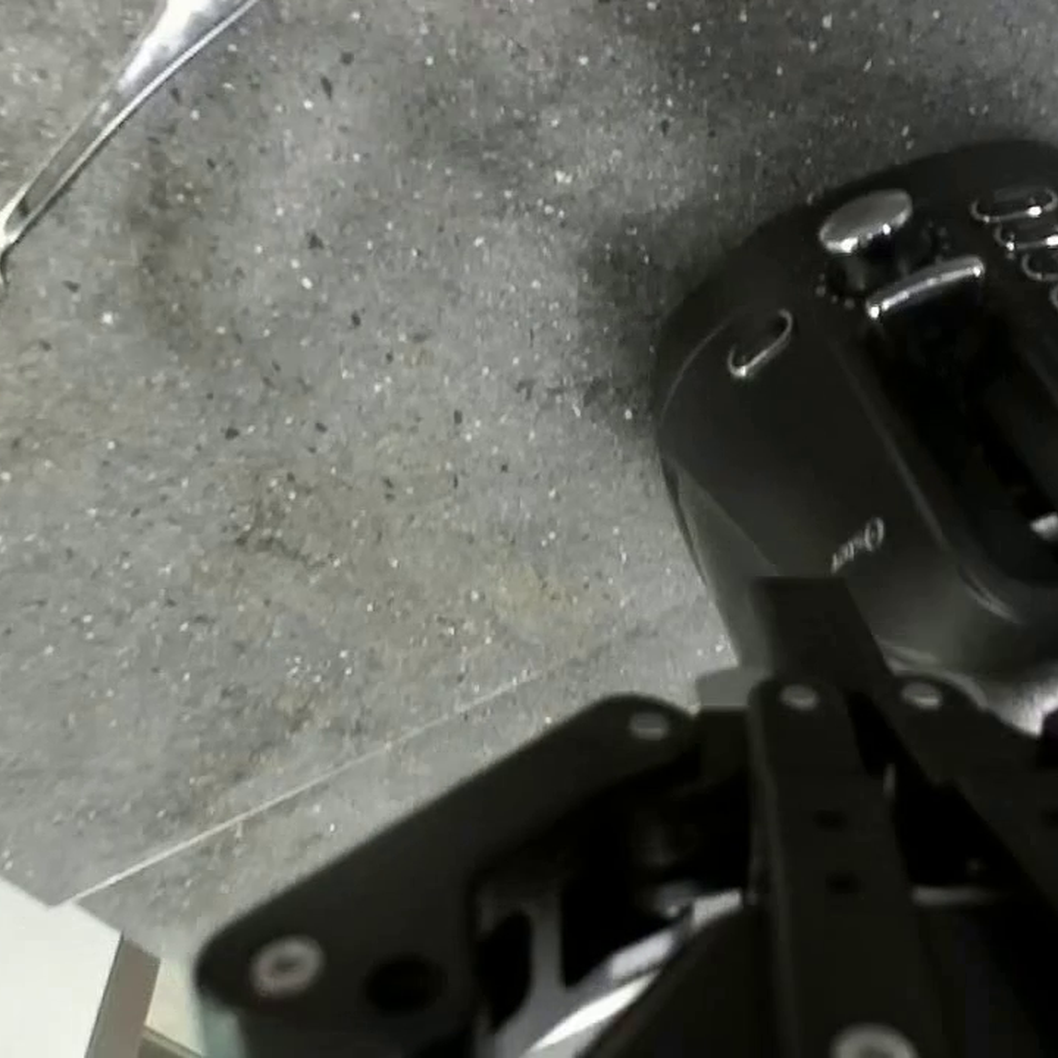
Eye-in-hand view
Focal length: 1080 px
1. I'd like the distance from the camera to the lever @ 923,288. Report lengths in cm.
Its depth is about 26.7 cm.
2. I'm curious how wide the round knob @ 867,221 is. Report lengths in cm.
Roughly 2.0 cm.
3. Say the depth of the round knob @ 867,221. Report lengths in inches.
Maybe 10.8 in.
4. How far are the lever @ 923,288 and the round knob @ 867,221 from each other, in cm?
Roughly 2.3 cm in a straight line.
